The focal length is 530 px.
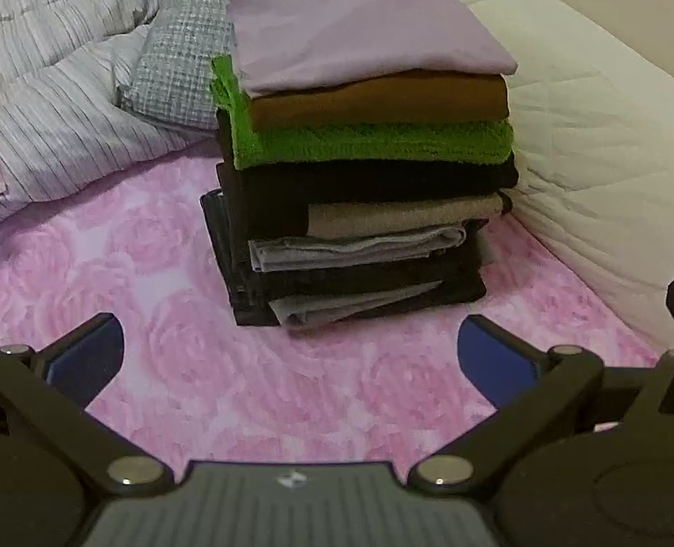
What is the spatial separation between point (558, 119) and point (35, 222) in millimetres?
752

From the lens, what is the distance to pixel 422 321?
651mm

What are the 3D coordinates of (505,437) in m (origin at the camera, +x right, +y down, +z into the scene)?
(0.025, 0.025, 0.073)

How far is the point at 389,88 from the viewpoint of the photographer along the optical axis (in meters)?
0.427

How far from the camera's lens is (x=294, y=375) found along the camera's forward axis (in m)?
0.593

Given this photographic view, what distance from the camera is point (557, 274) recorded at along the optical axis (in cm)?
71.0

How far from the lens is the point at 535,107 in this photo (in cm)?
68.0

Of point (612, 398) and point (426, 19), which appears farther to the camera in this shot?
point (426, 19)

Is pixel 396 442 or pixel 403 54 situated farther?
pixel 396 442

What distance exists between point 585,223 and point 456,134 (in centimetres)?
30.5

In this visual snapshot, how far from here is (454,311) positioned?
66.4 cm

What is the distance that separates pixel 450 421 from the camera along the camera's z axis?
0.571 metres

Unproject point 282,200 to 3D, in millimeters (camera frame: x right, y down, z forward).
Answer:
(-50, -67, 482)

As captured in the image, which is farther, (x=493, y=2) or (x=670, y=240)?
(x=493, y=2)

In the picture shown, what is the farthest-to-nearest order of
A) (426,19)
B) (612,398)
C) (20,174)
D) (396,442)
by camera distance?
(20,174)
(396,442)
(426,19)
(612,398)

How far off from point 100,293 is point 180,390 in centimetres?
17.2

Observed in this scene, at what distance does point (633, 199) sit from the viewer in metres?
0.608

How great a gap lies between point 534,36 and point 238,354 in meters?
0.594

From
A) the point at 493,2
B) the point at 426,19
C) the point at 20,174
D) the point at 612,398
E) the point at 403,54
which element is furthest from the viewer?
the point at 493,2

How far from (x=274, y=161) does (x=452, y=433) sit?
1.145ft

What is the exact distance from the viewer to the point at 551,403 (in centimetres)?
8.1

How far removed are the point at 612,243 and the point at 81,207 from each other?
0.745 meters

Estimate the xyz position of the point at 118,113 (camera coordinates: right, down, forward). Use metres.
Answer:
(-0.313, -0.224, 0.688)
